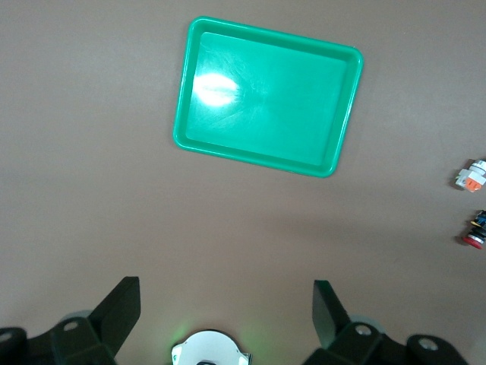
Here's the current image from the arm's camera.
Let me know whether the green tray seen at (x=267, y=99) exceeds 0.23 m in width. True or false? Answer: true
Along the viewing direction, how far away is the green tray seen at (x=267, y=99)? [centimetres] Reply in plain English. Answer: From the lens, the green tray seen at (x=267, y=99) is about 59.7 cm away.
